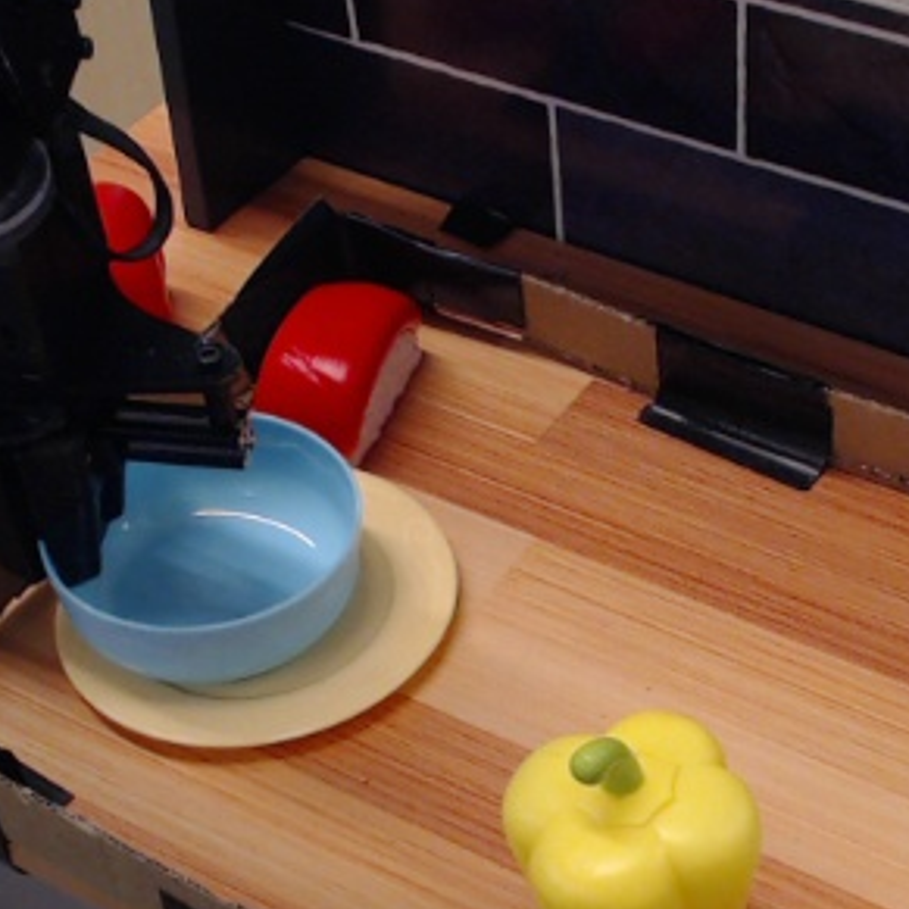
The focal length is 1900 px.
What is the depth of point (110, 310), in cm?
41.9
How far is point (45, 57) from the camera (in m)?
0.362
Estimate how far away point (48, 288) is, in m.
0.393
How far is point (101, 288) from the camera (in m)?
0.424
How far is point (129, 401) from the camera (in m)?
0.427
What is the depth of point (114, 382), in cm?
40.6
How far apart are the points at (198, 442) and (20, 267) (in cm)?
5.9
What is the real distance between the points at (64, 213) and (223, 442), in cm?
5.8
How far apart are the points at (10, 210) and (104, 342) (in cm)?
4.8
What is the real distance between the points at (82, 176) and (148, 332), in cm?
3.5
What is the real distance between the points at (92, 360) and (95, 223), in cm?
3.3
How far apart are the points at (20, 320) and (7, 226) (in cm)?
2.6
